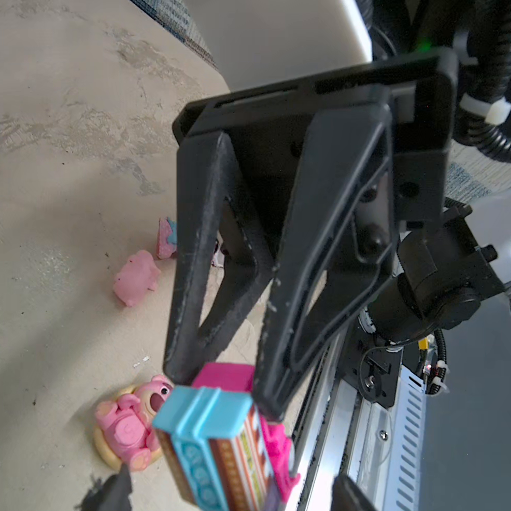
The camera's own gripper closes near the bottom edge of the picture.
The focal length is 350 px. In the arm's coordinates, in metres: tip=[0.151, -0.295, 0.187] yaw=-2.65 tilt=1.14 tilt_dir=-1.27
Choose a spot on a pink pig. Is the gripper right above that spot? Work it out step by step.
Pink pig: pixel (139, 273)
Spot straight below the gripper: (229, 497)
Offset right in the picture ≈ -0.022 m
Offset up in the picture ≈ 0.175 m
Picture right, in the arm's axes = (cos(yaw), sin(yaw)) = (cos(-2.65), sin(-2.65)) = (-0.882, -0.472)
Picture up, in the arm's axes = (-sin(yaw), cos(yaw)) = (0.472, -0.882)
Move = offset right * picture right + offset up * picture up = -0.022 * (-0.882, -0.472) + 0.175 * (0.472, -0.882) = (0.102, -0.144) m
Target = tip + move = (0.151, -0.295) + (0.102, -0.144) = (0.253, -0.439) m
Length of the move = sqrt(0.102^2 + (-0.144)^2) = 0.176 m
Lined up (within 0.02 m)? 0.176 >= 0.02, so no
